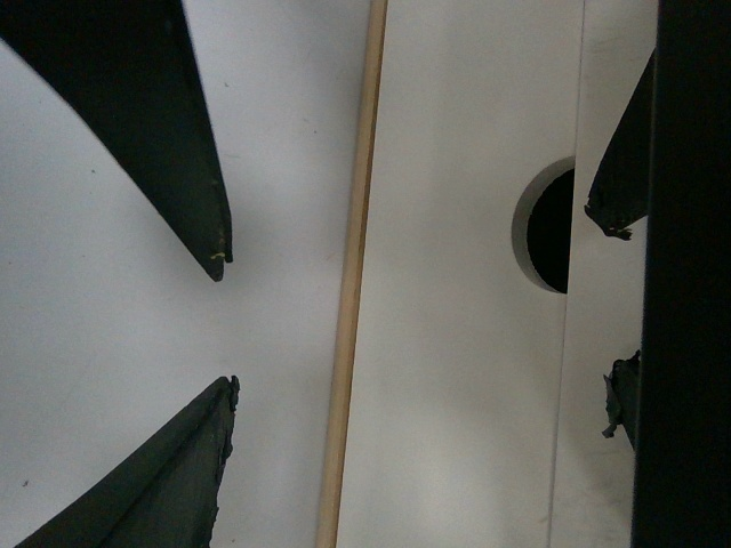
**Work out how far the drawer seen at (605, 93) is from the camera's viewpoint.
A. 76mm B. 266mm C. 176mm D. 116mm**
D

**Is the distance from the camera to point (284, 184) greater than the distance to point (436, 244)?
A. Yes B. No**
A

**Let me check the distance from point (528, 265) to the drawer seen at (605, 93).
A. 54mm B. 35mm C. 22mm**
A

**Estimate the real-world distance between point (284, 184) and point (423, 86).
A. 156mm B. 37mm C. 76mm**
C

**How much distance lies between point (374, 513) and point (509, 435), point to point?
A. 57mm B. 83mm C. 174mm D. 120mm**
B

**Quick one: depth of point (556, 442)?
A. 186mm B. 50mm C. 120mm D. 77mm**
C

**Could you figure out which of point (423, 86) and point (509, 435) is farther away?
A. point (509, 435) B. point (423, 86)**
B

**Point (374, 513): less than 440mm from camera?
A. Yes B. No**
A

